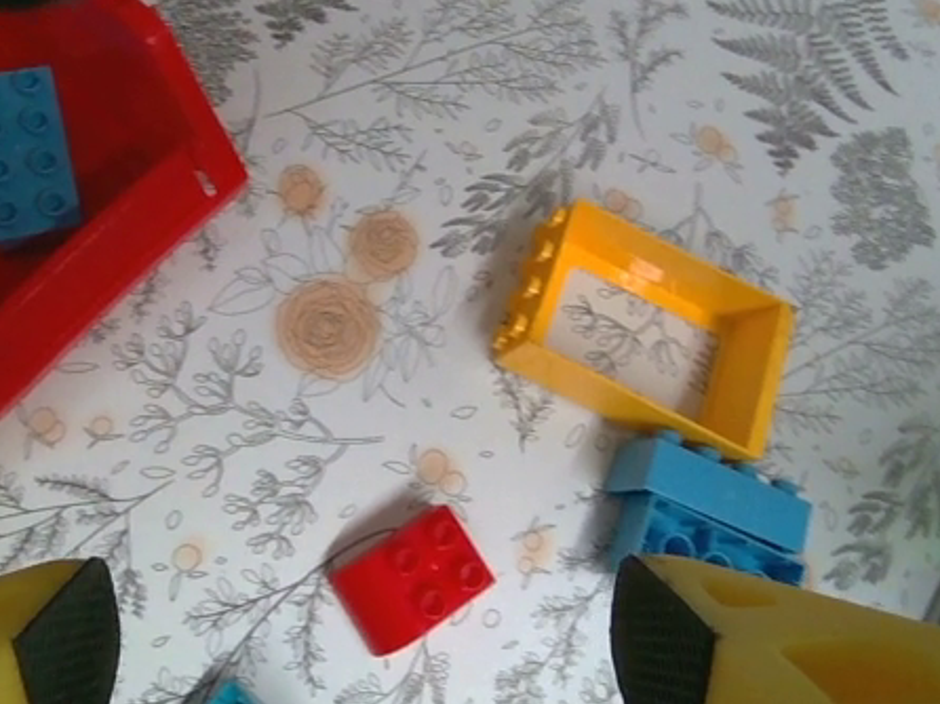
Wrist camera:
1. To keep a tool well away from the light blue brick at 707,517, on which side of the red brick at 412,578 should it wait, left or right in the image? Answer in JSON.
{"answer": "left"}
2. Which direction, right or left, in the camera's frame, would you tell someone to slide the light blue brick at 707,517 so it sits level with the gripper side to side? Answer in JSON.
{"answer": "left"}
